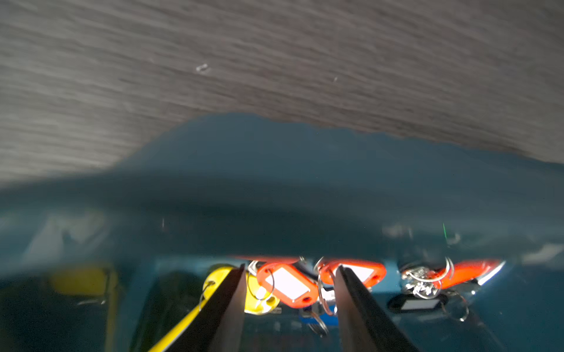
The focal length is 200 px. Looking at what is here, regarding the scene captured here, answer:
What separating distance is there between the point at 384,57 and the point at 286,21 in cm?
3.7

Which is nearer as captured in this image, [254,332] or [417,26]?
[417,26]

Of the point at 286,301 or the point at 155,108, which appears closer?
the point at 155,108

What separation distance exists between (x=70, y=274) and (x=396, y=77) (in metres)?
0.18

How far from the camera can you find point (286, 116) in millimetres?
77

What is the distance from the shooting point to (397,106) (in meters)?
0.08

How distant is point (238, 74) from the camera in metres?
0.07

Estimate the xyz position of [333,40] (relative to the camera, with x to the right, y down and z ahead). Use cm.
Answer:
(1.6, -4.1, 6.6)

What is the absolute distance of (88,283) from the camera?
0.11 meters

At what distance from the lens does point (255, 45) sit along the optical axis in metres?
0.06

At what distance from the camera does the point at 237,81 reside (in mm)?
69

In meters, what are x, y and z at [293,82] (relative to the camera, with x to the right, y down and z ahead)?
(0.003, -0.030, 0.071)

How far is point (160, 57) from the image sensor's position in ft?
0.20

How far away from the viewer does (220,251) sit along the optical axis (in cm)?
10.6

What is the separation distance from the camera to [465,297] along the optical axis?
0.492 ft

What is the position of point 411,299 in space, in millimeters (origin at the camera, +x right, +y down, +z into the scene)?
(92, 88, 143)

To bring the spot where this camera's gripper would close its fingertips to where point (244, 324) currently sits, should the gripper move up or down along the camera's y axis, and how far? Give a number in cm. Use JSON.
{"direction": "down", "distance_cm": 4.6}

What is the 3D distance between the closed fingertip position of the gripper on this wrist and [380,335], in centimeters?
4.8

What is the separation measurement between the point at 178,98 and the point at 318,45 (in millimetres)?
51

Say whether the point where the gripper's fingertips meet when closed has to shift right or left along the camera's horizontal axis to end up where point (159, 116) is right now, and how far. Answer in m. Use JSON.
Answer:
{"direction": "left", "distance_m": 0.045}

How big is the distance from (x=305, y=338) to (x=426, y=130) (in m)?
0.14

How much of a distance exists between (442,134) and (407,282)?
10.1 cm

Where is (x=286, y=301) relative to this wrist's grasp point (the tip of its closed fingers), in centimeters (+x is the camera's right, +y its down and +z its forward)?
(0.1, 2.6, 2.8)

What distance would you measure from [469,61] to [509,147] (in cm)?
5.4
